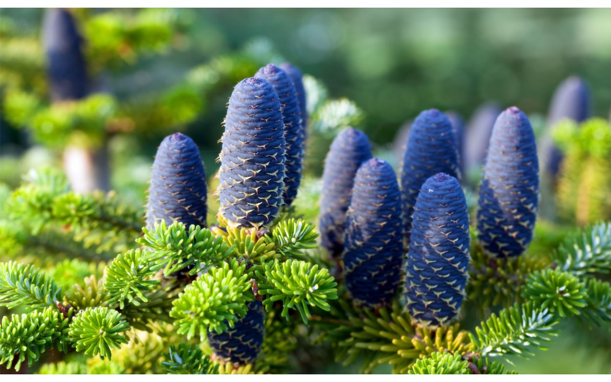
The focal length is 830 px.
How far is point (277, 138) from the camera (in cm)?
32.7
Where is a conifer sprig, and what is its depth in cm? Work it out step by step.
Position in the image: (296, 286)
Edge pixels: (257, 277), (336, 293)
Apparent span = sqrt((336 - 257)**2 + (293 - 277)**2) = 81 px
Physical span ~ 3.1 cm
Depth = focal length * physical span / apparent span = 830 * 3.1 / 81 = 31.8 cm
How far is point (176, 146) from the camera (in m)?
0.35
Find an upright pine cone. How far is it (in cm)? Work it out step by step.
Position in the image: (438, 252)
Edge pixels: (432, 327), (444, 174)
Apparent span = sqrt((444 - 432)**2 + (327 - 174)**2) = 153 px
Physical span ~ 6.4 cm
Depth = focal length * physical span / apparent span = 830 * 6.4 / 153 = 34.7 cm
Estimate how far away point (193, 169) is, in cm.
35.2
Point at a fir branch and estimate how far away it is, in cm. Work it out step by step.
Position in the image: (183, 248)
Edge pixels: (136, 241), (229, 251)
Apparent span = sqrt((229 - 136)**2 + (251 - 241)**2) = 94 px
Physical span ~ 3.5 cm
Depth = focal length * physical span / apparent span = 830 * 3.5 / 94 = 30.9 cm
